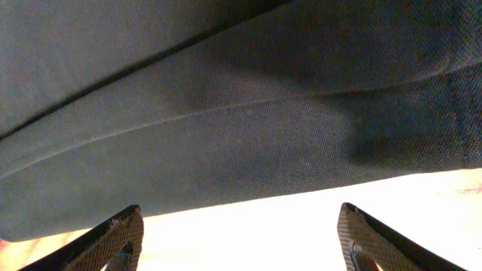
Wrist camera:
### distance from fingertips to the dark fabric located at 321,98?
Looks like 7 cm.

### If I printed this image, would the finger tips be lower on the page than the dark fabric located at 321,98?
Yes.

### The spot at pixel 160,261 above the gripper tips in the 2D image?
No.

